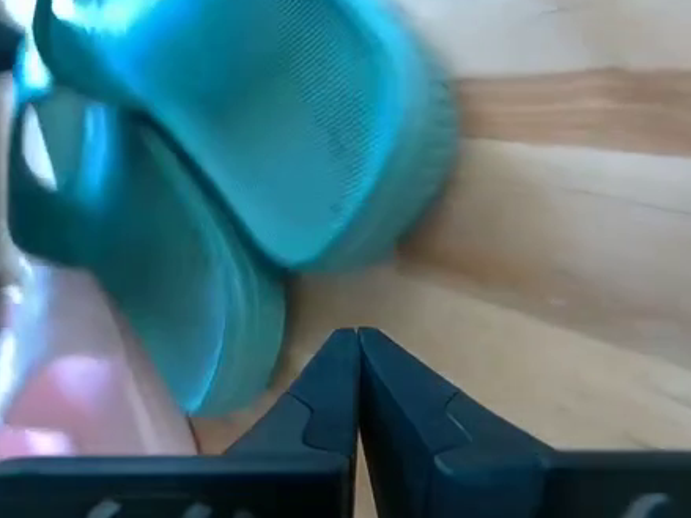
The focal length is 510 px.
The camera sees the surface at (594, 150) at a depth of 13 centimeters.
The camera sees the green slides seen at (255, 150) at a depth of 18 centimeters.
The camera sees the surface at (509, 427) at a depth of 7 centimeters.
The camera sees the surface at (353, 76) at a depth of 15 centimeters.
